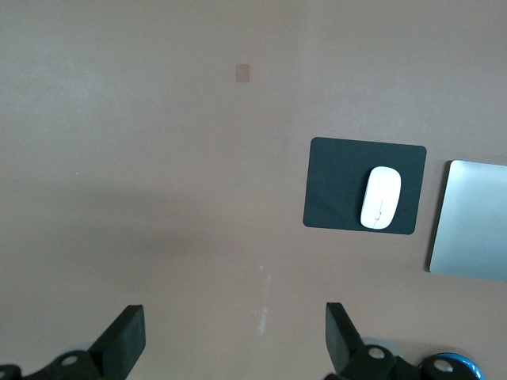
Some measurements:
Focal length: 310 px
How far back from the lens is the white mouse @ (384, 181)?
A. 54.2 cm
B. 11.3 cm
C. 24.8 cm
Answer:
A
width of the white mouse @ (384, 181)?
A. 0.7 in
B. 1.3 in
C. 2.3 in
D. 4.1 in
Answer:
C
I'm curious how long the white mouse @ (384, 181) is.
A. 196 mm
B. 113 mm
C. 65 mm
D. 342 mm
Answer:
B
